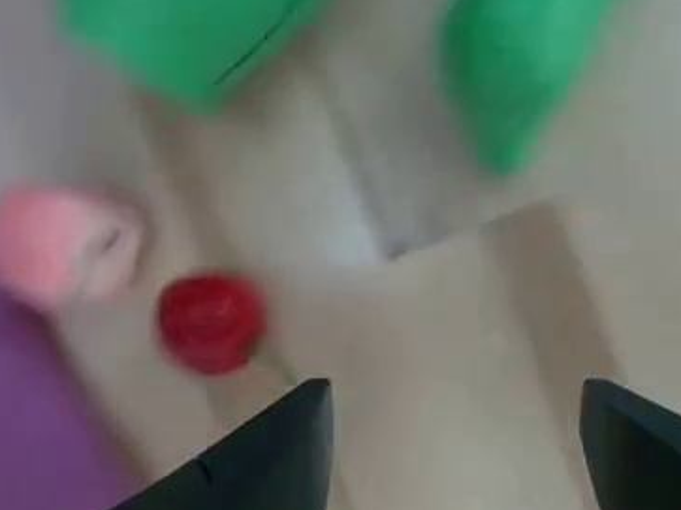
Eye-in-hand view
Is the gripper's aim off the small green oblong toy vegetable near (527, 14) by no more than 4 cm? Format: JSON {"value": false}
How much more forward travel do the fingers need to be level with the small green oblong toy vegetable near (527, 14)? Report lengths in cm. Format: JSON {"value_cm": 3.0}
